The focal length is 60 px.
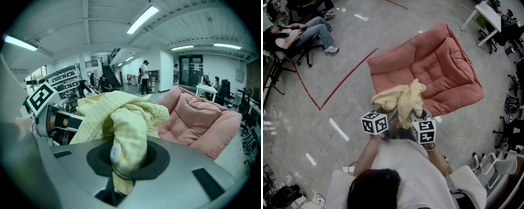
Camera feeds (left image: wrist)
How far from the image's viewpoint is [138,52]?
372.4cm

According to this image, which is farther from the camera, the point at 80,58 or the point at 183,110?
the point at 80,58

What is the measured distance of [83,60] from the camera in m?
2.064

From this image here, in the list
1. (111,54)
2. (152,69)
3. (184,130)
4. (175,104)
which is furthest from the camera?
(111,54)

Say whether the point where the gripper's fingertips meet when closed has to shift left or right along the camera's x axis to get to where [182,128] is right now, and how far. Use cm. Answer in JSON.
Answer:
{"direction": "right", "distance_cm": 40.1}

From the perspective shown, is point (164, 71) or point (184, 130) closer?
point (184, 130)

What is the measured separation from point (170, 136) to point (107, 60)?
6.005 meters

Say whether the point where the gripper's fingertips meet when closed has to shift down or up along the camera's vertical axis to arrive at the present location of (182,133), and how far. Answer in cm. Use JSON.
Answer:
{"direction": "down", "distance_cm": 17.3}

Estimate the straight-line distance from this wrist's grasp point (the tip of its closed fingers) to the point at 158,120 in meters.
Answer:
0.065

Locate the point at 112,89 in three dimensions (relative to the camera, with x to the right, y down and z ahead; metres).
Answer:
(-0.779, -0.540, 2.625)

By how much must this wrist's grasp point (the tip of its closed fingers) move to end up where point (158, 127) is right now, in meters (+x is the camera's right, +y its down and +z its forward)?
(0.288, 0.198, 0.452)

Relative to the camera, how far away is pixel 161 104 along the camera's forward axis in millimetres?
592

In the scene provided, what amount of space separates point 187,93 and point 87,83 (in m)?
2.074

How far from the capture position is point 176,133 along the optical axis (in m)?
0.402

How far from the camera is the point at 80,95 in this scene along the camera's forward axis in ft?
6.031

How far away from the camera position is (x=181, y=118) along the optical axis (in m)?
0.412

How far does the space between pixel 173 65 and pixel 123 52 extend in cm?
351.0

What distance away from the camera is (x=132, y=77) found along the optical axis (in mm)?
4737

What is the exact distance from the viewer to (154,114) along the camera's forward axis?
0.111 m

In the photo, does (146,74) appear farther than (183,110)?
Yes

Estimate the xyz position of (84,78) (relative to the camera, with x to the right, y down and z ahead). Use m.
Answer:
(-2.078, -1.066, 2.354)

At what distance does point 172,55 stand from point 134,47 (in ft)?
8.589

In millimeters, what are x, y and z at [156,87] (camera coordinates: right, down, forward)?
(1436, -798, 3242)

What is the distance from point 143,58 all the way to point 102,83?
10.263 ft

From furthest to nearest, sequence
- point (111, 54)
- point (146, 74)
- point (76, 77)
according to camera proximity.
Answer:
point (111, 54)
point (146, 74)
point (76, 77)

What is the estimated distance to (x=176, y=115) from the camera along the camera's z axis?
46.9 centimetres

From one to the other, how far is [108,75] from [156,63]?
3823 mm
